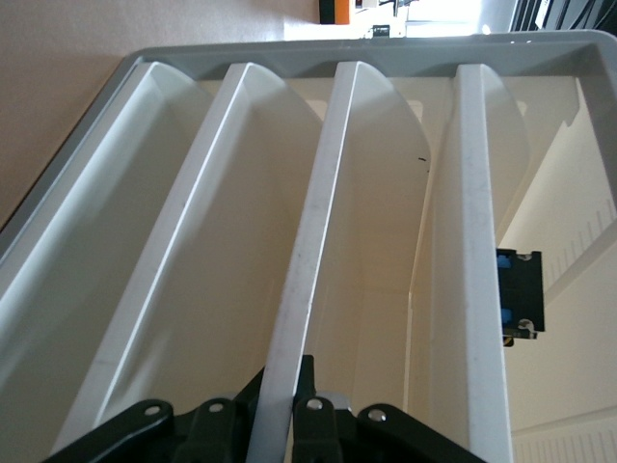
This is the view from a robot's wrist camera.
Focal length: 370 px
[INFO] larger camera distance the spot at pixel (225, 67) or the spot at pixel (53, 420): the spot at pixel (225, 67)
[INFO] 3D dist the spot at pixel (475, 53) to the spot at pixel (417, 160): 0.075 m
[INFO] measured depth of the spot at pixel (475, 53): 0.201 m
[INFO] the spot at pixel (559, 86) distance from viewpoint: 0.206 m
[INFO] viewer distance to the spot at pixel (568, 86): 0.204 m
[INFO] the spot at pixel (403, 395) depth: 0.393 m
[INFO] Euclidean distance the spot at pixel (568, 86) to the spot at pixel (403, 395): 0.318 m
